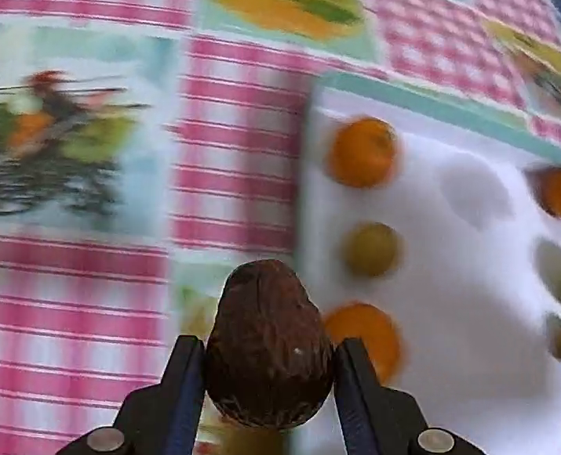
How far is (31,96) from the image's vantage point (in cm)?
20.8

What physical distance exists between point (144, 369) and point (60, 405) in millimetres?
37

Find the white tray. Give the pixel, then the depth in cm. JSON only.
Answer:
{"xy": [476, 424], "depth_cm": 21.3}

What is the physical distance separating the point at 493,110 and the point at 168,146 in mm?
219

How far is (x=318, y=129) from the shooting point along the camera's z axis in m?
0.247

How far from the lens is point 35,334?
0.171 m

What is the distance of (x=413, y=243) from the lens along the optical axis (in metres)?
0.239

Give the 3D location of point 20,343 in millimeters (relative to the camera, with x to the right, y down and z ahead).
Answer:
(-102, 46, 167)

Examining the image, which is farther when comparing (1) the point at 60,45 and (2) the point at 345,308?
(1) the point at 60,45

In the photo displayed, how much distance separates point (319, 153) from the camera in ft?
0.792

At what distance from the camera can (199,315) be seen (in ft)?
0.645

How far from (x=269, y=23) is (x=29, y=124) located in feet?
0.488

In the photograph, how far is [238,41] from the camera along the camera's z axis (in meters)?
0.253

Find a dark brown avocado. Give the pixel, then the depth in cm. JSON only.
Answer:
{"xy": [268, 357], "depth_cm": 10.7}

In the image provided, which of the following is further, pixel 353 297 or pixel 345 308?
pixel 353 297

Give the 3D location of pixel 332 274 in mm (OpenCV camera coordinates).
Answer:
(24, 21, 218)

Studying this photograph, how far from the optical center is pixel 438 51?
30.9cm

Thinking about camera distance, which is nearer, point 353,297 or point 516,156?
point 353,297

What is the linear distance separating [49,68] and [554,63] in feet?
1.386
